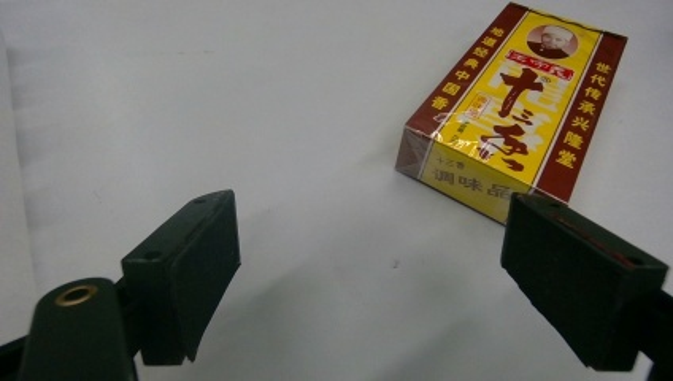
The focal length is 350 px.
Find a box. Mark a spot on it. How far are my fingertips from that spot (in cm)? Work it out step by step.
Where the fingertips would meet: pixel (366, 213), depth ≈ 11.4 cm
Box: pixel (499, 132), depth ≈ 12.4 cm
Ahead = object depth − fingertip depth = 12.4 − 11.4 = 1.0 cm
Right of the fingertips ≈ 4.9 cm
Down from the fingertips ≈ -2.8 cm
Total distance = √(ahead² + right² + down²) = √(1.0² + 4.9² + (-2.8)²) = 5.7 cm
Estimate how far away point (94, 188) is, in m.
0.134
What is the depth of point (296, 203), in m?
0.132
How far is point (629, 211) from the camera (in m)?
0.134
